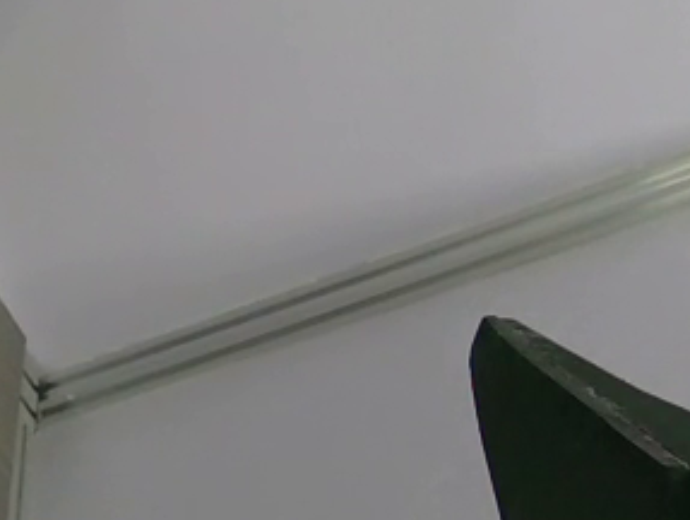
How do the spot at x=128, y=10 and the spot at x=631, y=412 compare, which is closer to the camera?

The spot at x=631, y=412

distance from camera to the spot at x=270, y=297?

30.9 in

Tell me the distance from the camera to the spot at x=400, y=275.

30.6 in

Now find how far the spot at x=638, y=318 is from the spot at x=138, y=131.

15.1 in

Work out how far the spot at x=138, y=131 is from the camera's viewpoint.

26.1 in

